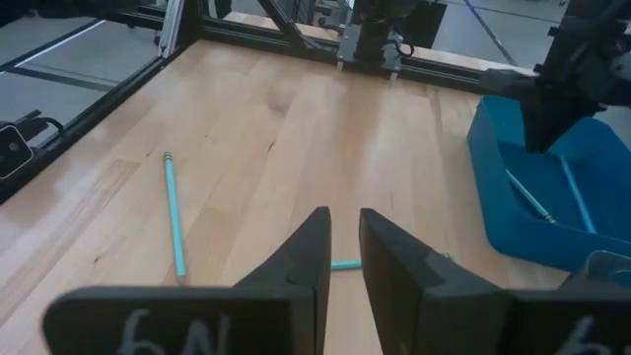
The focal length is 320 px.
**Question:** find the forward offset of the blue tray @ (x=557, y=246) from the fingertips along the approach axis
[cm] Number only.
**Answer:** 17.8

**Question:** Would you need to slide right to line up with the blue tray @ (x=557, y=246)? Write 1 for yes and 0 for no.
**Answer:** 1

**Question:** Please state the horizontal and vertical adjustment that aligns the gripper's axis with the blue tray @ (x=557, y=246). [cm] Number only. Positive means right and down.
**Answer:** 23.4, 12.3

